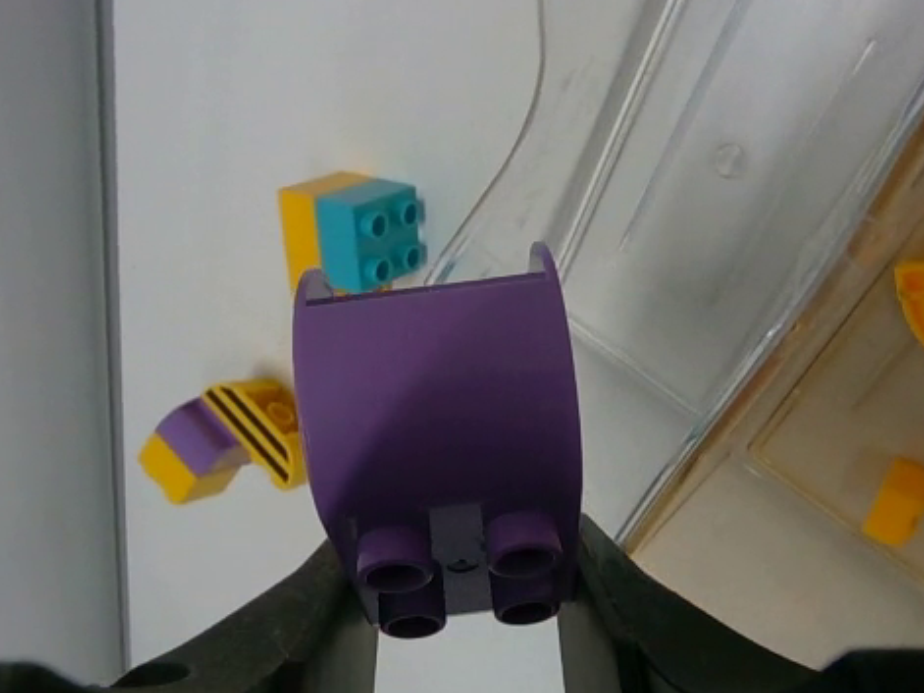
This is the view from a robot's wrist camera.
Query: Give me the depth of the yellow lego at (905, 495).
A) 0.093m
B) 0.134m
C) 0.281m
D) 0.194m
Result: D
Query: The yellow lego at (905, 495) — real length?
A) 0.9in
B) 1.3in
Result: A
